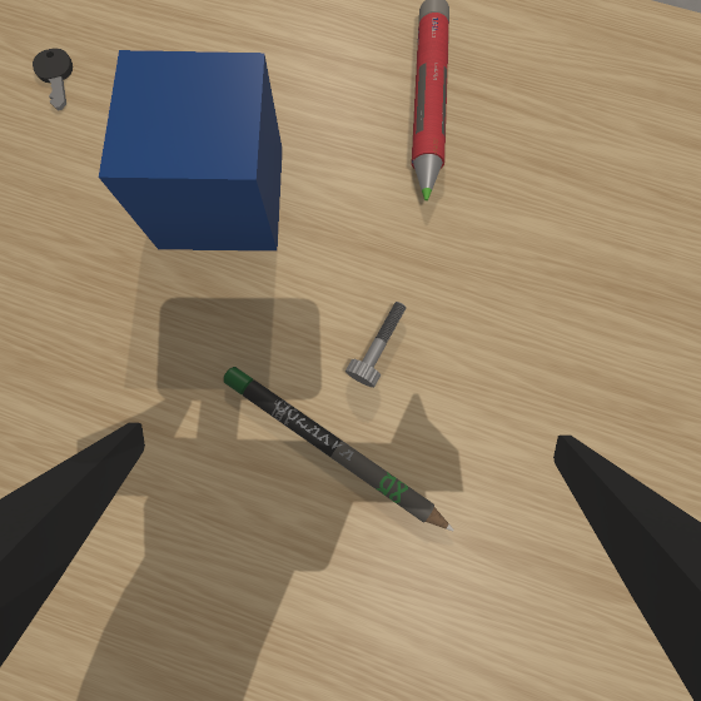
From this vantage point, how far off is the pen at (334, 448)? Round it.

19 cm

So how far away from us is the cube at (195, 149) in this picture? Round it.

17 cm

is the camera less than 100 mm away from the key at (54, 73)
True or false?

false

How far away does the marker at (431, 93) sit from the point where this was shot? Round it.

23 cm

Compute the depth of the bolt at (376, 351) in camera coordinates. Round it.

20 cm

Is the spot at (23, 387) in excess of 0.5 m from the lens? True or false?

false

